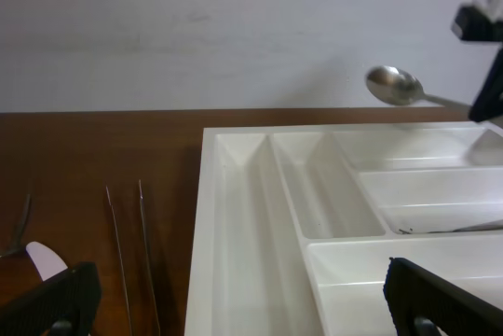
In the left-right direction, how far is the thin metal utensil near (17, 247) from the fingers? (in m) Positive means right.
-0.237
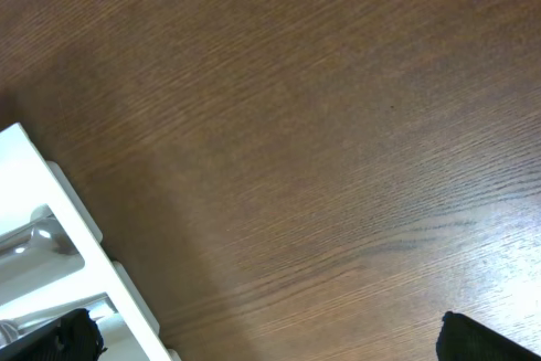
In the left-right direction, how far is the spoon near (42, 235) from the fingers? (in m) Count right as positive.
-0.218
